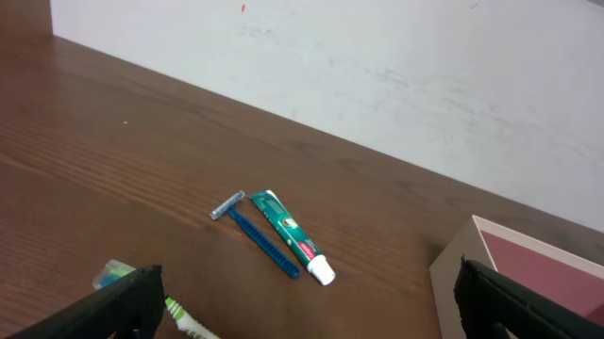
Question: How far off is pixel (x=162, y=299) from pixel (x=442, y=52)?
A. 57 centimetres B. 114 centimetres
Answer: A

Question: Could you check which is nearer to the camera, pixel (x=315, y=271) or pixel (x=87, y=121)?
A. pixel (x=87, y=121) B. pixel (x=315, y=271)
Answer: B

Question: what is distance between pixel (x=101, y=198) and pixel (x=340, y=94)
A. 20 centimetres B. 43 centimetres C. 10 centimetres
Answer: B

Question: How far off is pixel (x=101, y=198) from whoever took this picture?
A. 31 centimetres B. 21 centimetres
Answer: A

Question: Check whether pixel (x=401, y=305) lies at a greater depth than pixel (x=162, y=299).
A. No B. Yes
Answer: B

Question: If I'm looking through this camera, how far away is pixel (x=340, y=94)?
A. 34 centimetres B. 102 centimetres C. 59 centimetres D. 178 centimetres
Answer: C

